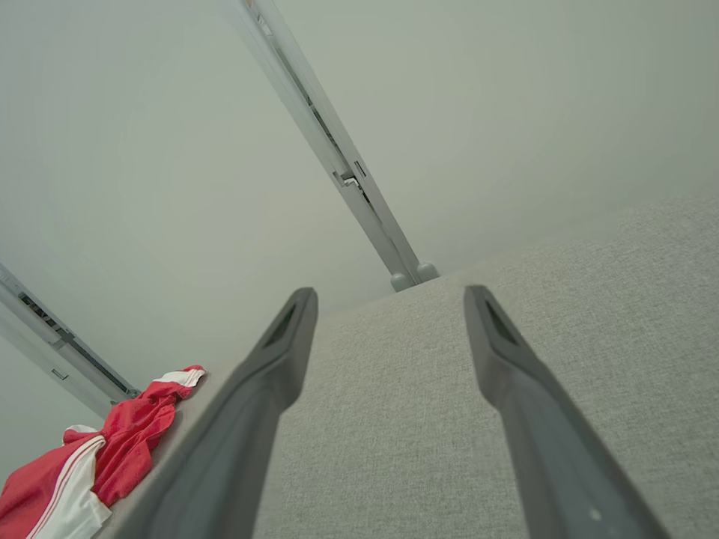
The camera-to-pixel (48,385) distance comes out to 0.90m.
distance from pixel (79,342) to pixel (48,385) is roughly 0.30m
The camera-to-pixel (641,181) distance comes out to 0.64m.
